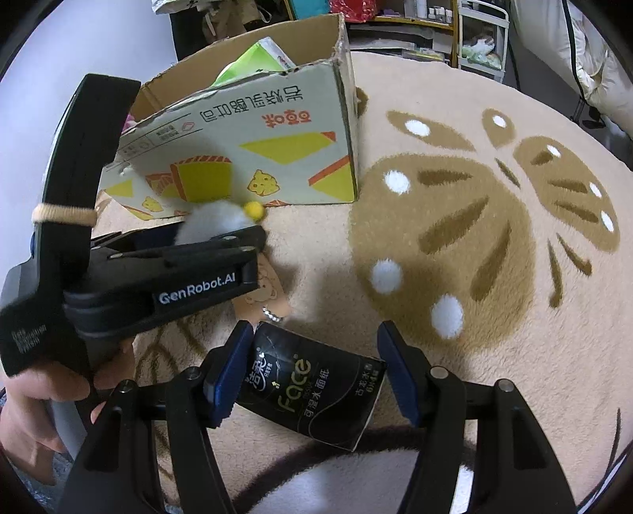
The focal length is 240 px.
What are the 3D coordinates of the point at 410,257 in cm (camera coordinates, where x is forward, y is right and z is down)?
(15.2, 6.1, -0.3)

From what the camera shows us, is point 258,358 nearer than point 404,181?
Yes

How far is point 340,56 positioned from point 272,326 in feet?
0.426

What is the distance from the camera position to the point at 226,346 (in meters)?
0.092

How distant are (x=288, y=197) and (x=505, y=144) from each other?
230 mm

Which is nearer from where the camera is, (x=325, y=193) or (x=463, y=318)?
(x=463, y=318)

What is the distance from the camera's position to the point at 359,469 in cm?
10.2

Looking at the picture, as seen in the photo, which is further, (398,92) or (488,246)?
(398,92)

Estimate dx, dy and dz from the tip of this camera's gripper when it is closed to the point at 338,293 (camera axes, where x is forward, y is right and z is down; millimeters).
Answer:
(24, 13, -16)

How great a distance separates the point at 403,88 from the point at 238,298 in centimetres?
31.0

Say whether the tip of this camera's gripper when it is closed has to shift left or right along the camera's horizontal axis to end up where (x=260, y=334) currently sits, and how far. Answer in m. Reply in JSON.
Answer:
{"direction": "left", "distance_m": 0.027}

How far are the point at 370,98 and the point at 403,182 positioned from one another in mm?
143

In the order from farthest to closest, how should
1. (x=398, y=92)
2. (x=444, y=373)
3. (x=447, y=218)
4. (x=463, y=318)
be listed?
(x=398, y=92)
(x=447, y=218)
(x=463, y=318)
(x=444, y=373)

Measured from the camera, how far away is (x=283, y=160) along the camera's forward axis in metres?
0.140

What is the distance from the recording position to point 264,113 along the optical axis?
0.106 metres

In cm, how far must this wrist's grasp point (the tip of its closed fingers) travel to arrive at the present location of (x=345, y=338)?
2.2

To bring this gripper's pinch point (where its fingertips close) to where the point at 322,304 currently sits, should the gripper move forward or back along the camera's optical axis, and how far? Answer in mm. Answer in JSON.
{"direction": "forward", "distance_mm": 23}

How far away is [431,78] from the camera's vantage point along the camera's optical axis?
254 mm

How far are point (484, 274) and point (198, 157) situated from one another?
0.205 m

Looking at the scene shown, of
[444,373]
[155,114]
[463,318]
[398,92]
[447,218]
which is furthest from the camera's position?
[398,92]

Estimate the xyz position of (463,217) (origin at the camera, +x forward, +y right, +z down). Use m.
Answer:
(0.154, 0.109, -0.033)

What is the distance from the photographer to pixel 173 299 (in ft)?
0.256

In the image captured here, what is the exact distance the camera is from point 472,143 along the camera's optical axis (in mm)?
182

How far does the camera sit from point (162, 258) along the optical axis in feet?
0.281

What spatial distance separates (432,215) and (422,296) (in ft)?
0.199

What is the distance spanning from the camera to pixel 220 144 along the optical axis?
0.415 ft

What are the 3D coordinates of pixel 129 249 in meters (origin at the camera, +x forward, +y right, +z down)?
(0.130, -0.126, -0.009)
